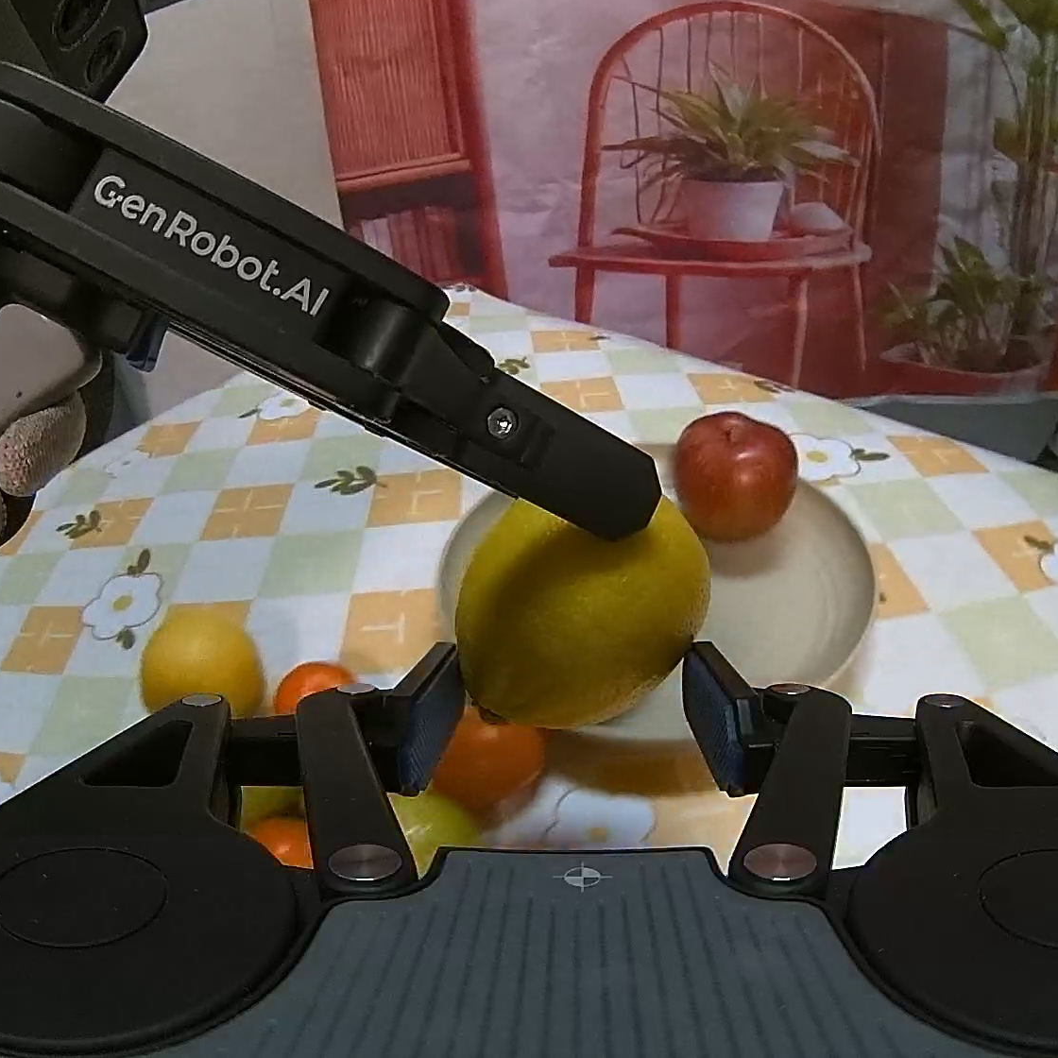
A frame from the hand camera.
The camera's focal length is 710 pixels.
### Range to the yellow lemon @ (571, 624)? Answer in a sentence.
The camera's distance to the yellow lemon @ (571, 624) comes out to 12.6 cm.

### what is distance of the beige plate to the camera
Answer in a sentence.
The distance between the lens and the beige plate is 31.1 cm.

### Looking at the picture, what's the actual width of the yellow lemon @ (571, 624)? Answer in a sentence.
To grasp the yellow lemon @ (571, 624), the gripper must open about 5.0 cm.

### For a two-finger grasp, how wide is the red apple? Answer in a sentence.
Side to side, the width of the red apple is about 5.8 cm.

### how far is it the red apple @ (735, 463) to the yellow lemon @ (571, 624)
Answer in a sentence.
A string stretched from the red apple @ (735, 463) to the yellow lemon @ (571, 624) would measure 20.6 cm.

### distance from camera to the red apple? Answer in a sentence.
The z-distance from the camera to the red apple is 31.5 cm.

